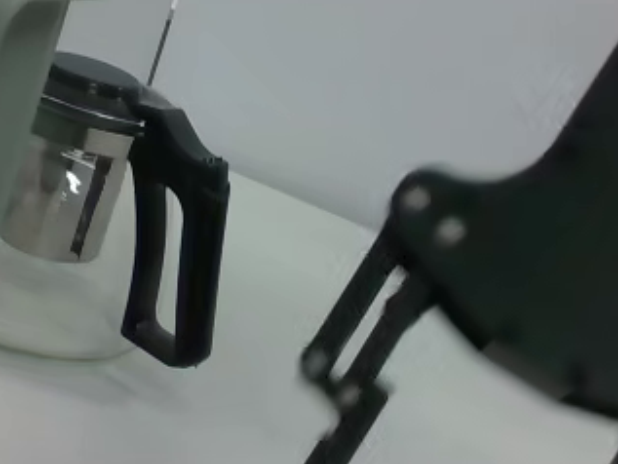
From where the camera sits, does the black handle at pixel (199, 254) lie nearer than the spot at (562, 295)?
No.
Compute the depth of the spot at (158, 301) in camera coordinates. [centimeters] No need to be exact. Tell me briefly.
Roughly 55 centimetres from the viewpoint.
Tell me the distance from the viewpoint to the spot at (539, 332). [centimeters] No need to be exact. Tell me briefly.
26 centimetres, roughly.
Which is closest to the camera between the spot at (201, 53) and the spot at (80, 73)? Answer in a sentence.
That's the spot at (80, 73).
